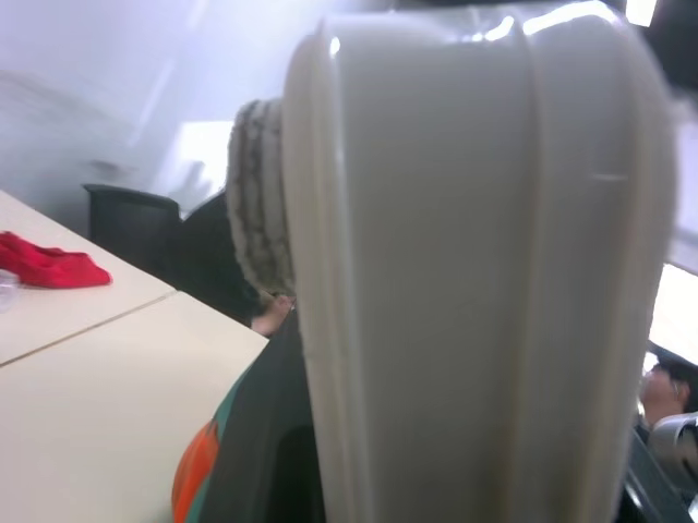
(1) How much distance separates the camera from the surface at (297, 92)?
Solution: I'd say 5.0 cm.
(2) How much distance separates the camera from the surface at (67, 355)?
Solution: I'd say 41.2 cm.
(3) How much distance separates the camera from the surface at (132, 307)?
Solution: I'd say 56.6 cm.
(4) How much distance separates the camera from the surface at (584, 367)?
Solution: I'd say 5.3 cm.
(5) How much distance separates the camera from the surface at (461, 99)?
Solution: I'd say 4.8 cm.
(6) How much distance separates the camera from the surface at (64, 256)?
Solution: I'd say 53.5 cm.
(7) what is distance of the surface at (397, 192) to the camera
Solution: Depth: 4.8 cm.
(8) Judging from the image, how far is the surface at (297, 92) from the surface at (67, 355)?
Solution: Just about 46.2 cm.
